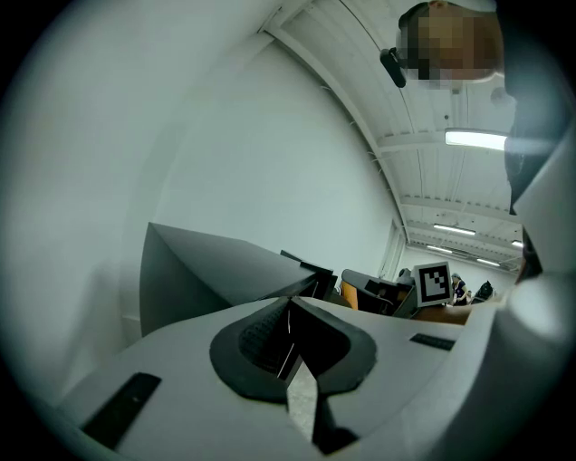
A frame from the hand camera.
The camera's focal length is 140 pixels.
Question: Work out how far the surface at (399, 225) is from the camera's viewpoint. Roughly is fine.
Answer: 128 in

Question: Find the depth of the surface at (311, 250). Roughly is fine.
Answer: 49 in

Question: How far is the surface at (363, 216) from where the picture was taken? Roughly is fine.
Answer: 71 in

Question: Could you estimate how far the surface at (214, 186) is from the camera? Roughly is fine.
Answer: 27 in

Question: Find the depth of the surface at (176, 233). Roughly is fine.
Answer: 10 in

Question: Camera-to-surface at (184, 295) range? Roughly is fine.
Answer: 5 in

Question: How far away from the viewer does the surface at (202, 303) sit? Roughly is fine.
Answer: 4 in

